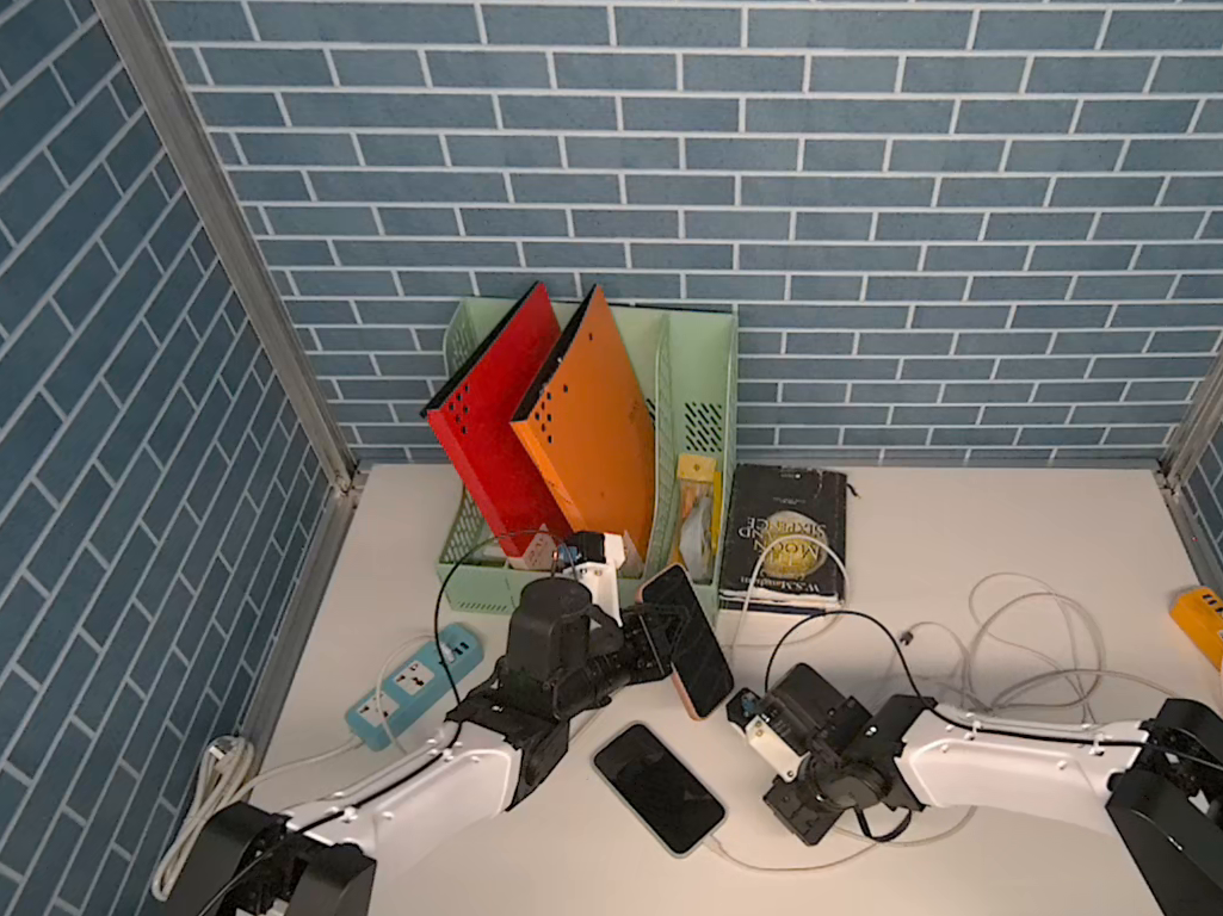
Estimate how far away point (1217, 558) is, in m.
1.198
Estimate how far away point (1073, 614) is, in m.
1.079
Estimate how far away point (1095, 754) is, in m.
0.530
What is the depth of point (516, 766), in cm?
62.8
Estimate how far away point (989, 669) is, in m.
1.038
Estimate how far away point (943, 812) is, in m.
0.917
